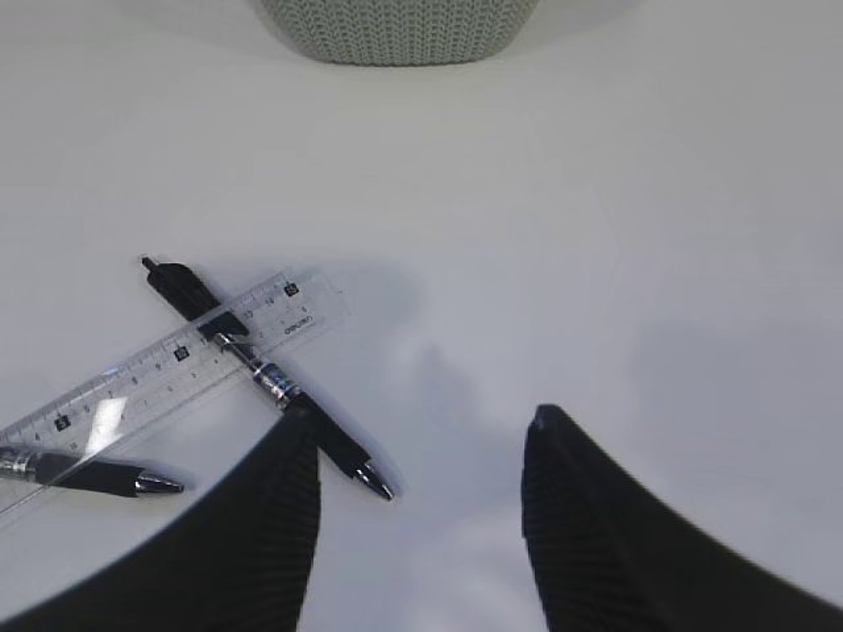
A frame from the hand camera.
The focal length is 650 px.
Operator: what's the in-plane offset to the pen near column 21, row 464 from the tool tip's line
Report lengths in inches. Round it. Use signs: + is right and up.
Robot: (-6, -3)
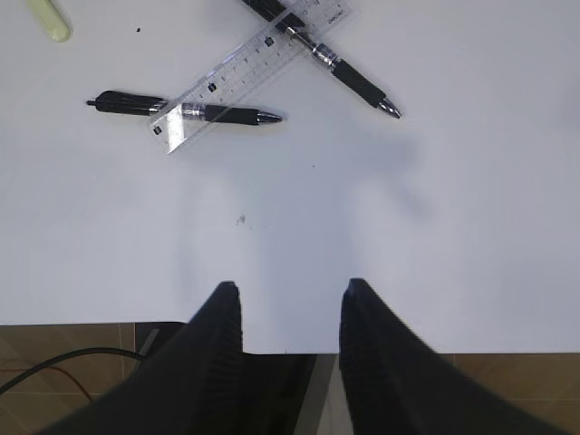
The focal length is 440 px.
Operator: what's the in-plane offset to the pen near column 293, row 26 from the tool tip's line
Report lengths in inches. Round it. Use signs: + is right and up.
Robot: (0, 2)
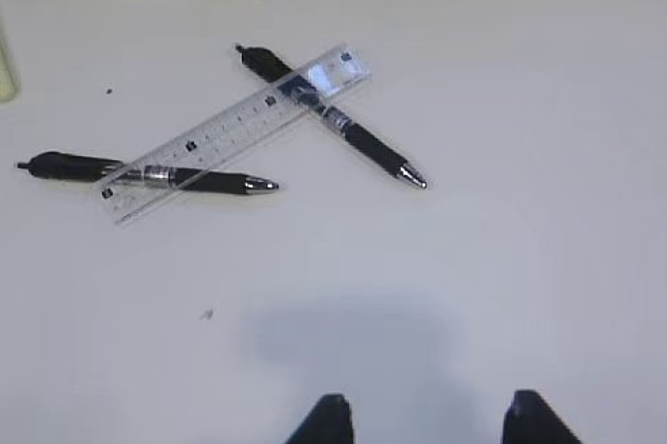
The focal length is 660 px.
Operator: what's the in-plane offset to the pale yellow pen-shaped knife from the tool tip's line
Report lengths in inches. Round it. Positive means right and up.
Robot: (-9, 1)
